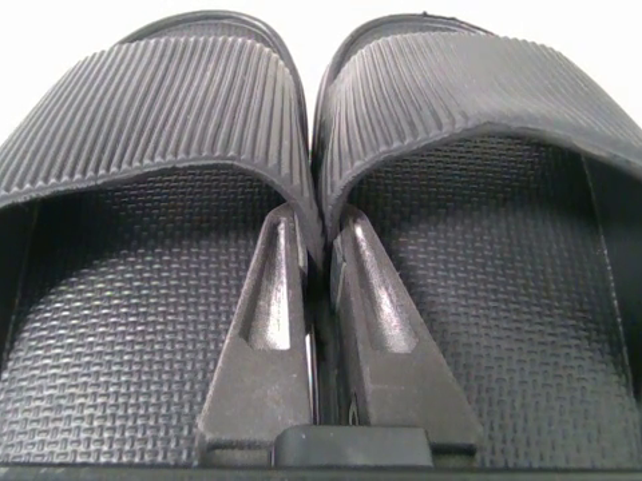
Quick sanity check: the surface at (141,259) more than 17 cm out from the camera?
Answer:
no
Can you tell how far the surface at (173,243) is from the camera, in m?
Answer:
0.120 m
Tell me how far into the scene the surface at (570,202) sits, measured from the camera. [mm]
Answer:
127 mm
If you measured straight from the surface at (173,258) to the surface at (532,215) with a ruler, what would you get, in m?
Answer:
0.102 m
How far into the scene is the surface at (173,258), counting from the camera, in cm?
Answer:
11.8 cm
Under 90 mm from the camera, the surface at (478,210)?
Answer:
no
